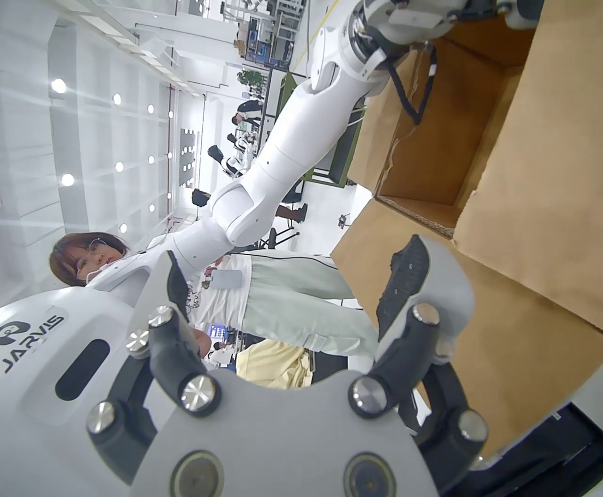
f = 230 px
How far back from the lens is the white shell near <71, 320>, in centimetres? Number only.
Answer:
22.9
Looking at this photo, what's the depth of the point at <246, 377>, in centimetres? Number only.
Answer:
125.9
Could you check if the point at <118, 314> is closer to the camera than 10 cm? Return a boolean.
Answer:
false
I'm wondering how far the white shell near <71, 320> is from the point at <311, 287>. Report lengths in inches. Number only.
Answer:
28.6
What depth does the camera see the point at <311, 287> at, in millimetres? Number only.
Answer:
881
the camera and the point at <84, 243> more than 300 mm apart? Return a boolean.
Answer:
true
